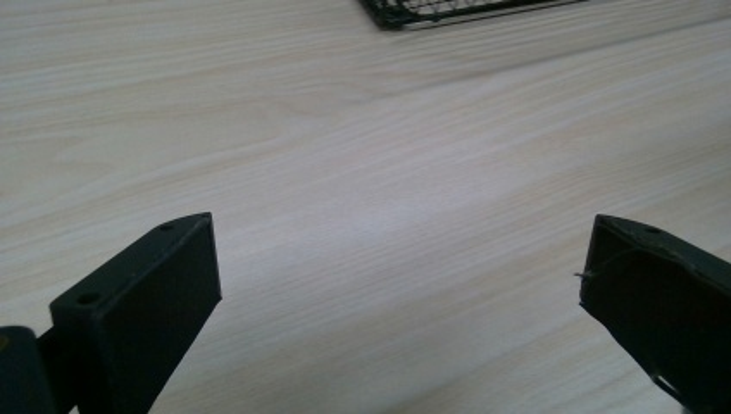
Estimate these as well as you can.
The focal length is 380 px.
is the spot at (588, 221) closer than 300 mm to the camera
Yep.
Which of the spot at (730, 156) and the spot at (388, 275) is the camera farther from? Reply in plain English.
Farther: the spot at (730, 156)
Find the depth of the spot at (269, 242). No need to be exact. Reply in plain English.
The depth is 152 mm.
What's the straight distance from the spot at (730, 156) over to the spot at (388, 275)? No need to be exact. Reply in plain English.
My estimate is 198 mm.
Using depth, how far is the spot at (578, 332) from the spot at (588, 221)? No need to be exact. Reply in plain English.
Somewhere around 53 mm.
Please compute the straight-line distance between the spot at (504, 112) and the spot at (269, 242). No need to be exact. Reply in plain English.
That's roughly 141 mm.
